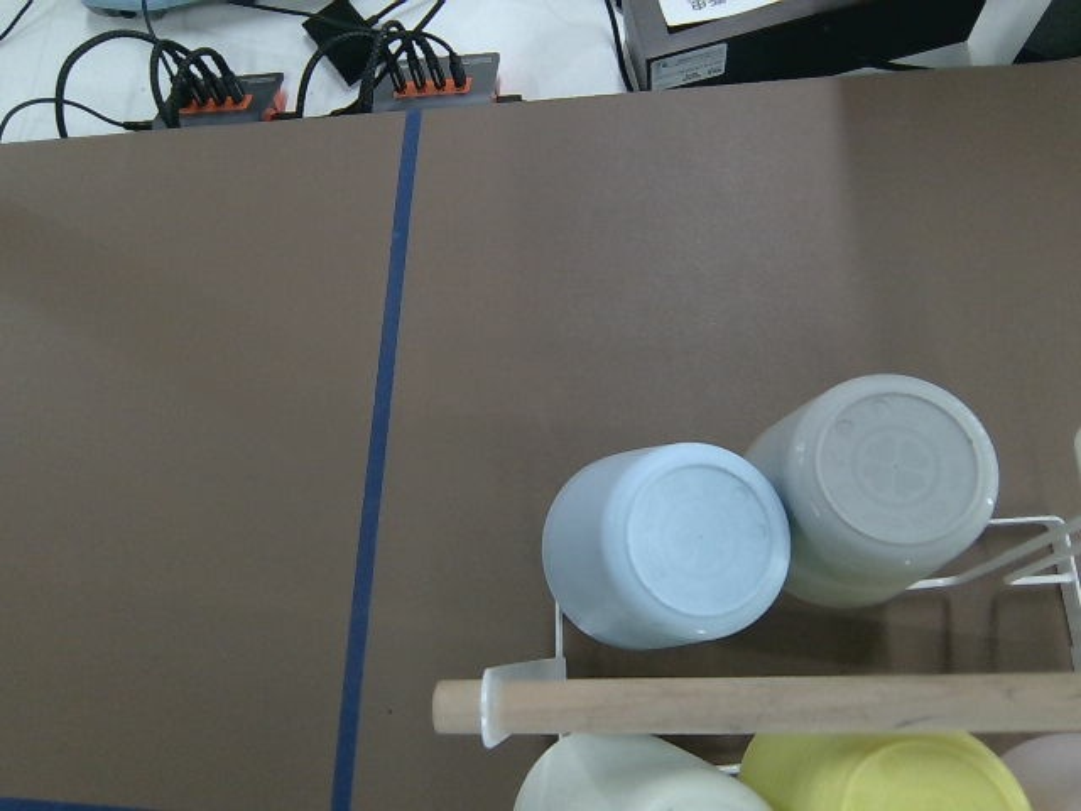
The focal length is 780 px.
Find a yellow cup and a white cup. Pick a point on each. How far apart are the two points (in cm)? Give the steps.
Yellow cup: pixel (801, 772), depth ≈ 21.0 cm
White cup: pixel (666, 539), depth ≈ 22.6 cm
Gap across the image ≈ 6.9 cm
Depth gap = 22.6 - 21.0 = 1.6 cm
Straight-line distance = √(gap across the image² + depth gap²) = √(6.9² + 1.6²) = 7.1 cm
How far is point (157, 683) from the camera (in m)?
0.403
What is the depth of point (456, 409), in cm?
41.8
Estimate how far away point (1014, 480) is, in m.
0.363
